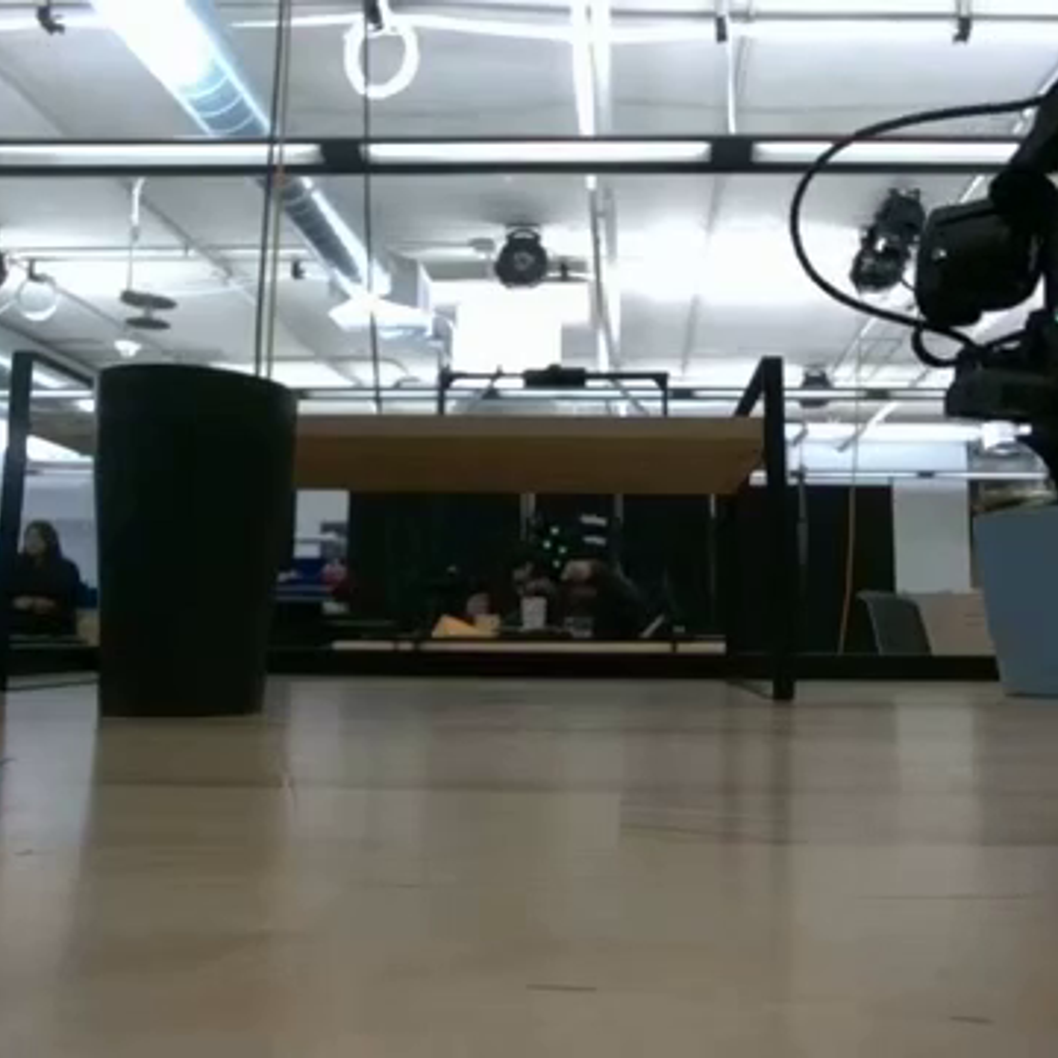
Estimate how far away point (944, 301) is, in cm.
61.8
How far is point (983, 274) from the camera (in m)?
0.590
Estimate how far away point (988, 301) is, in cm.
60.7
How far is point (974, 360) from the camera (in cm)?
60.1
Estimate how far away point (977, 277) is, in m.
0.594
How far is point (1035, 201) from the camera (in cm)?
59.0
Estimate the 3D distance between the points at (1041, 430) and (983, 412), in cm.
5.9
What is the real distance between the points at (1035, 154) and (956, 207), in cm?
7.0
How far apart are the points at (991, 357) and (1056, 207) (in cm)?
9.3
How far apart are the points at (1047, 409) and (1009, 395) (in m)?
0.025
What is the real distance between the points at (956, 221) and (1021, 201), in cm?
3.9
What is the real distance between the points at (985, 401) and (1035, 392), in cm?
2.5
